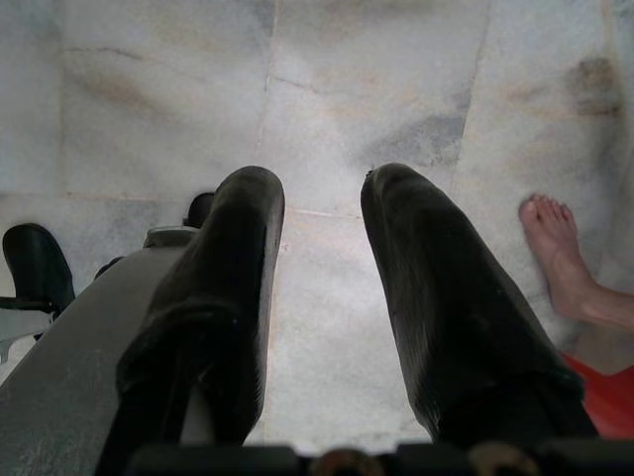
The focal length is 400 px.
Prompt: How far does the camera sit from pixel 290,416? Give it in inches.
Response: 27.4 inches

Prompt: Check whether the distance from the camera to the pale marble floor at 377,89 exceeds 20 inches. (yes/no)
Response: yes

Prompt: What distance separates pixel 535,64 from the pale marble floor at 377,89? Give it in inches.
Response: 10.7 inches

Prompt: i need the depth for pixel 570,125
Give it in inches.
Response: 26.7 inches

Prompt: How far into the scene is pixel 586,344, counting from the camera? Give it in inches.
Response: 29.3 inches

